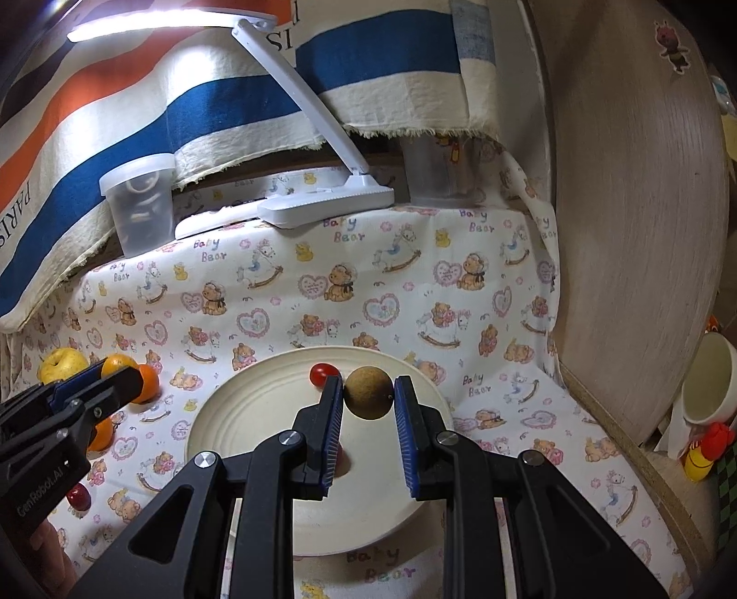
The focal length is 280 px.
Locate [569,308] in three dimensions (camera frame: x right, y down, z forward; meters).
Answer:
(0.213, -0.002, 0.246)

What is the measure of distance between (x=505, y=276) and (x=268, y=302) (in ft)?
0.80

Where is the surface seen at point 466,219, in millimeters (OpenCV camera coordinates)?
(96, -90, 257)

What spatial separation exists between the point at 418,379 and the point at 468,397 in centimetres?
8.3

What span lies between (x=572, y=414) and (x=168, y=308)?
42.3 centimetres

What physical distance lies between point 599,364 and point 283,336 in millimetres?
323

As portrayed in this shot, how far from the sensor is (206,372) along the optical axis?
27.5cm

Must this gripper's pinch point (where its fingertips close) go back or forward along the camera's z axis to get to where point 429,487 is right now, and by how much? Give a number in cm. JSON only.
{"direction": "back", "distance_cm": 6.6}

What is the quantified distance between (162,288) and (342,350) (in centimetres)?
20.6

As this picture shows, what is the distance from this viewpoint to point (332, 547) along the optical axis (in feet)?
0.34

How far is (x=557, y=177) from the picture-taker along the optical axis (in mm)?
227

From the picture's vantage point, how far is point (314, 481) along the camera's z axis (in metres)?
0.06

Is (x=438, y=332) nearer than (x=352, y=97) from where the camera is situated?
No

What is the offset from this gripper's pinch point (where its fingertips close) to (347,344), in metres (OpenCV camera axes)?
(-0.023, -0.001, 0.163)

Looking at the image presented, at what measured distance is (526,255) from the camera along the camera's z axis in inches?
10.75

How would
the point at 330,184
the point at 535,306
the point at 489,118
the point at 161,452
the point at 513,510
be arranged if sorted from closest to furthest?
the point at 513,510
the point at 489,118
the point at 161,452
the point at 535,306
the point at 330,184

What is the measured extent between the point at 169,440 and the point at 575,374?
1.344 feet

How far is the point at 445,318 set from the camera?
10.68 inches

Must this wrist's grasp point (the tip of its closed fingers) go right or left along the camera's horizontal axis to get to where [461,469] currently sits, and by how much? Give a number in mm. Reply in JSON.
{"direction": "right", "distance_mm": 23}

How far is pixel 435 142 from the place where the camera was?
23.0 centimetres

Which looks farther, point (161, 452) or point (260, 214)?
point (260, 214)

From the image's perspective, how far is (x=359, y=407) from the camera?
0.382 feet

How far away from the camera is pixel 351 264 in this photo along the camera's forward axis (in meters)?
0.26

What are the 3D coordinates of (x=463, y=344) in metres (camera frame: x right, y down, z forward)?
(0.094, 0.033, 0.268)

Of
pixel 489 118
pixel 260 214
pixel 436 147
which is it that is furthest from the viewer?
pixel 260 214

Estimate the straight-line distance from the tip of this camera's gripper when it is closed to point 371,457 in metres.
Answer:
0.08
